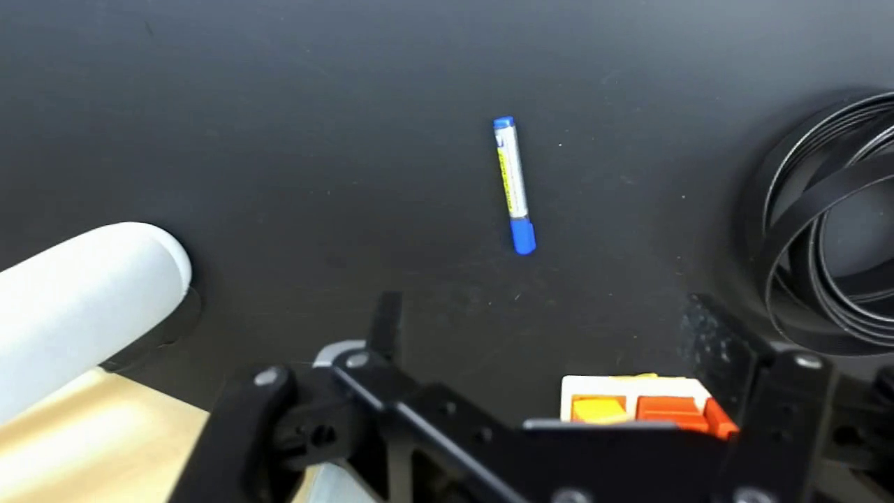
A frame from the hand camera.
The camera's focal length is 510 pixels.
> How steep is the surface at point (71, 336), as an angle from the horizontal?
Roughly 90 deg.
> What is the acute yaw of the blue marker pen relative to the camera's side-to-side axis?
Roughly 77 deg.
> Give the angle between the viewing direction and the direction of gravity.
Roughly 25 deg.
